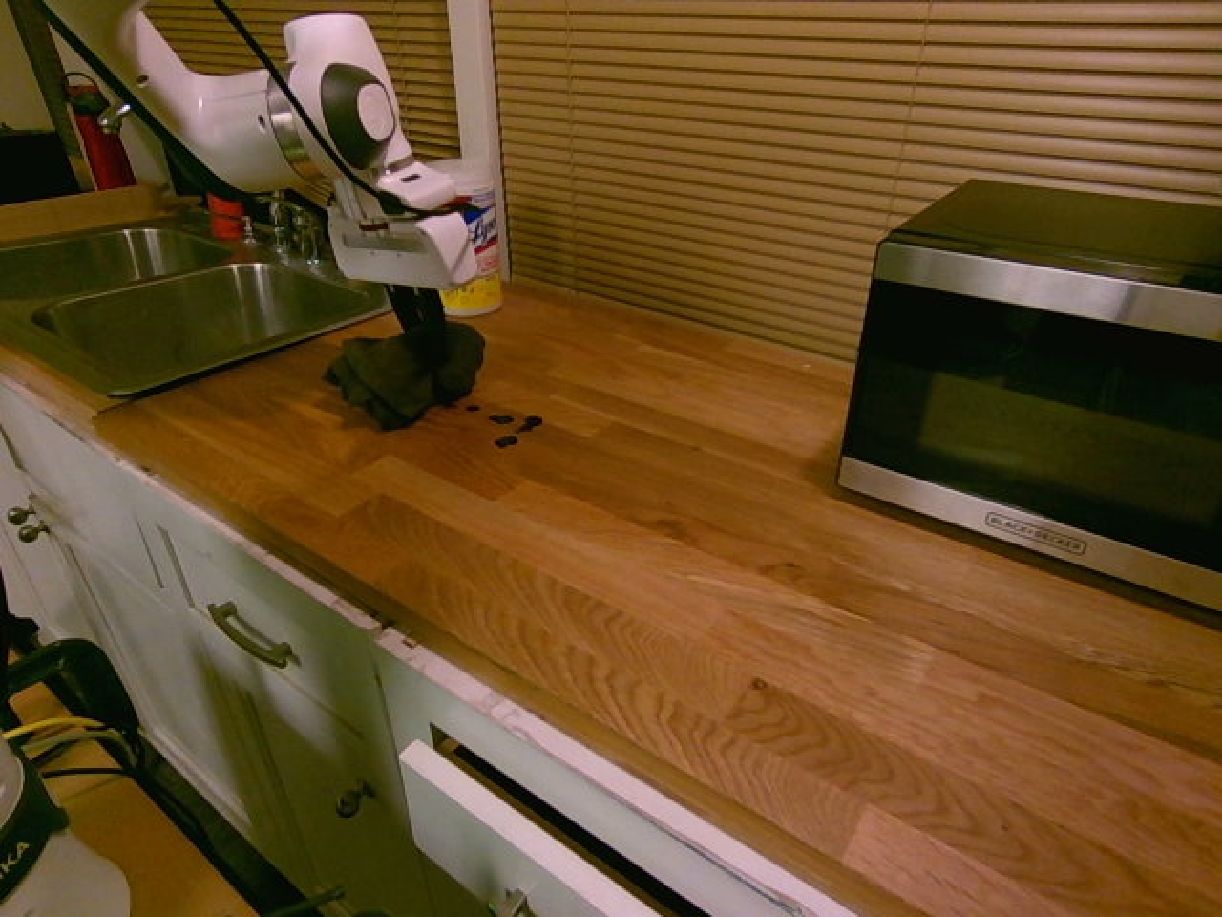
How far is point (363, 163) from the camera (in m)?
0.65
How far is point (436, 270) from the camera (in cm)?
75.4
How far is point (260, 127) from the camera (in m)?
0.62
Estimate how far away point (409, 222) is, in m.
0.73
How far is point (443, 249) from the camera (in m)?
0.73
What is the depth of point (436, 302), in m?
0.82
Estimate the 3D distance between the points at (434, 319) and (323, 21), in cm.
29.2
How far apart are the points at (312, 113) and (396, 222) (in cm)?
14.0
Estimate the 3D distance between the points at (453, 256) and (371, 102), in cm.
15.2
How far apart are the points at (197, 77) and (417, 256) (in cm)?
23.0
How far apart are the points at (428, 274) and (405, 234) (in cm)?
4.4
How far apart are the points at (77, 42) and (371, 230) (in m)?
0.28
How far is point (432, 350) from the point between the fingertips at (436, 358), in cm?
2.6
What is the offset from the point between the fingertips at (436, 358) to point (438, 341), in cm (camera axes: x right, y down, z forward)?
0.8, -1.6, -2.7
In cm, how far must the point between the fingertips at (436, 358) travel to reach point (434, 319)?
5.6
